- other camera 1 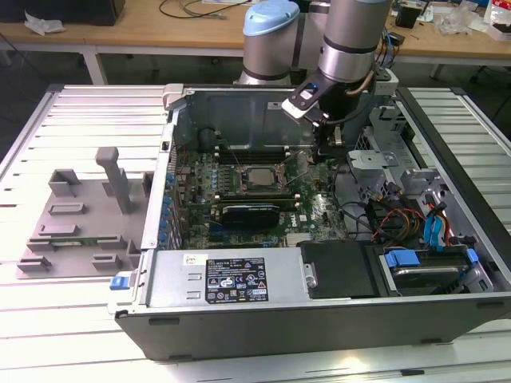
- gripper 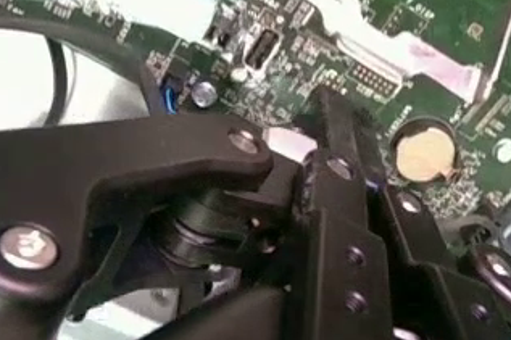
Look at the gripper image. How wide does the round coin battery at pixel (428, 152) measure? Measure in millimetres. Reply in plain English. 21 mm or so.
